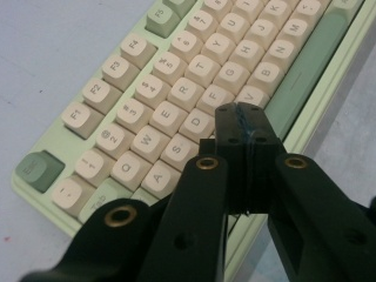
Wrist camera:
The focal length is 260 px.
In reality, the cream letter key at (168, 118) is 18 mm wide.
